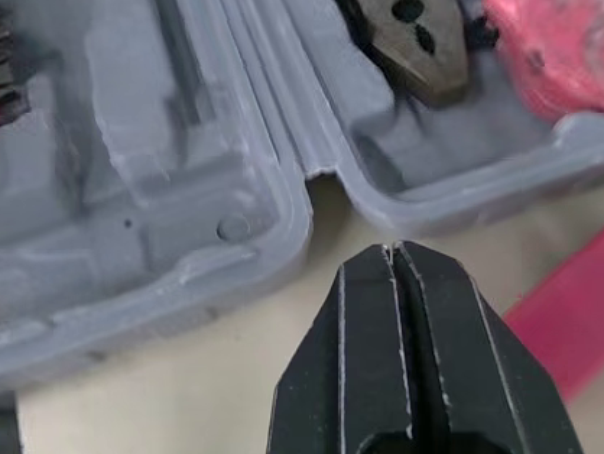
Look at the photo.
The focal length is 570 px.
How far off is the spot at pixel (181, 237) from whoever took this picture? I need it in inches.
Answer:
5.2 inches
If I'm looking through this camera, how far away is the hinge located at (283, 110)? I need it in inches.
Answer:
5.6 inches
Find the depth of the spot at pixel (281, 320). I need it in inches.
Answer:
5.2 inches
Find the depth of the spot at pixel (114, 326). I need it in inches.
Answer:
4.6 inches
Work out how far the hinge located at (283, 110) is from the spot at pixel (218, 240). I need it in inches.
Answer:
1.4 inches
